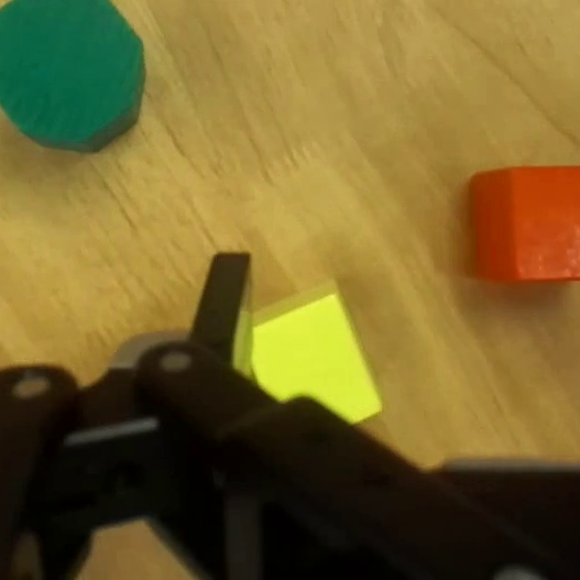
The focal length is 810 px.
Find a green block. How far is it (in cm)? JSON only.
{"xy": [63, 47], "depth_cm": 19.4}
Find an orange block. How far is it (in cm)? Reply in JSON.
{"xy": [543, 207], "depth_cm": 22.5}
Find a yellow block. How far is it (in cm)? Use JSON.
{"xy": [307, 358], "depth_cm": 21.0}
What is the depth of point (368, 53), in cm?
24.8
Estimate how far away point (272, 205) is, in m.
0.240
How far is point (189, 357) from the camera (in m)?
0.115
